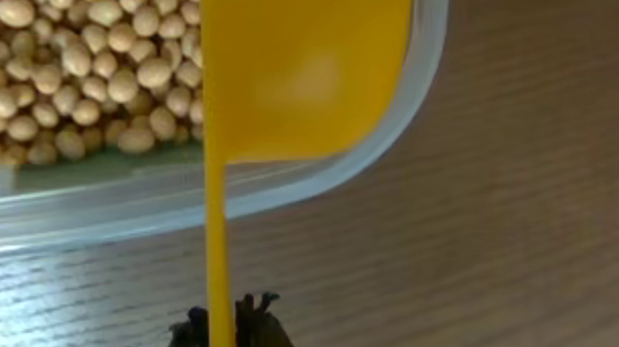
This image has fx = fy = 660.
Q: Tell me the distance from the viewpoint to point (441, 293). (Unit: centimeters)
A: 27 cm.
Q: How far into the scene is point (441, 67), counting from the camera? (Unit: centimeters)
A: 23 cm.
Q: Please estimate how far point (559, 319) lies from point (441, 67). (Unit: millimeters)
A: 128 mm.
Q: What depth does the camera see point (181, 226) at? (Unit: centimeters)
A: 14 cm.
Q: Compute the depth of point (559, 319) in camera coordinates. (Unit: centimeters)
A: 29 cm.
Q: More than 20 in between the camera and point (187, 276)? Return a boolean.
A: False
